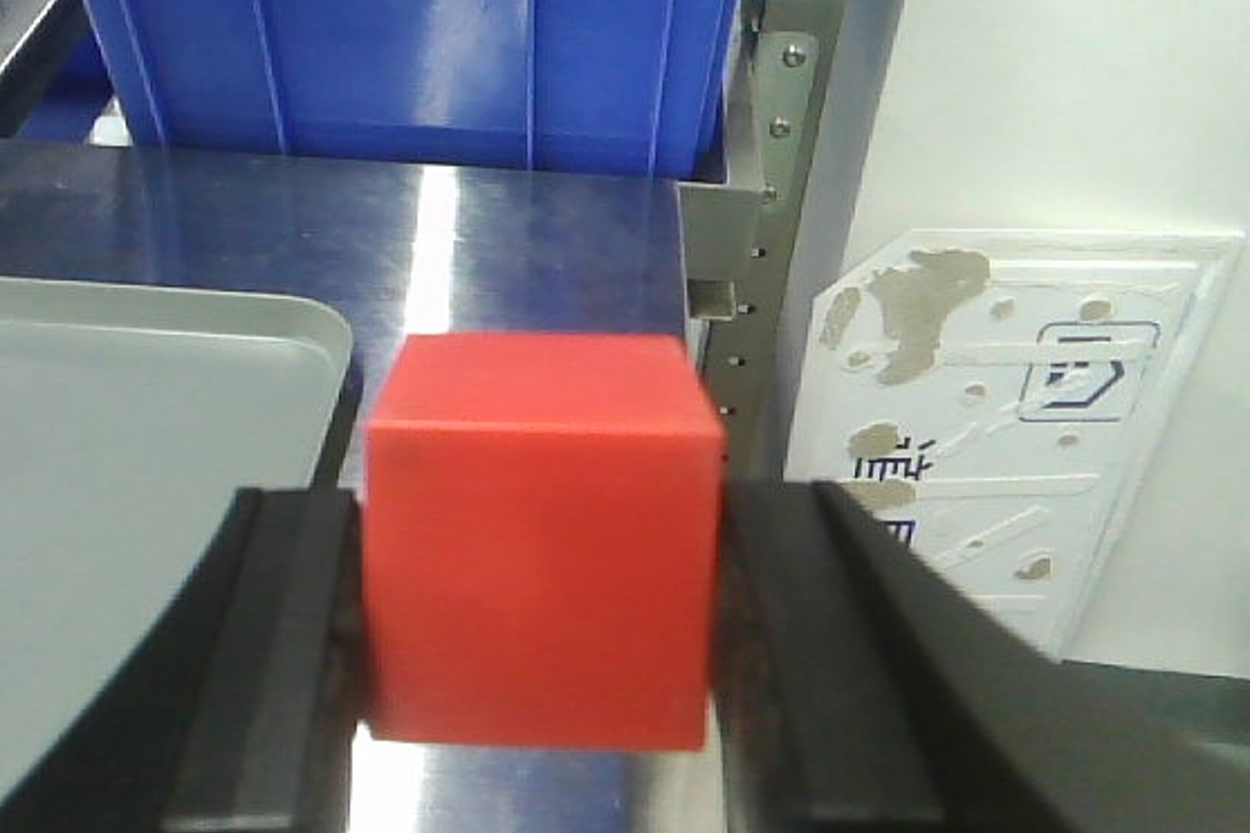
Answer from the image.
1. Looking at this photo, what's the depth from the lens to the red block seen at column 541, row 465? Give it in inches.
4.0 inches
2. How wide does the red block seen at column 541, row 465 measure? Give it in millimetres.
32 millimetres
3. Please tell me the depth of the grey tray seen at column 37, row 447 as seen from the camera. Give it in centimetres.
39.8 centimetres
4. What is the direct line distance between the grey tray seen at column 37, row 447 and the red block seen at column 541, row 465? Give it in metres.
0.348 metres
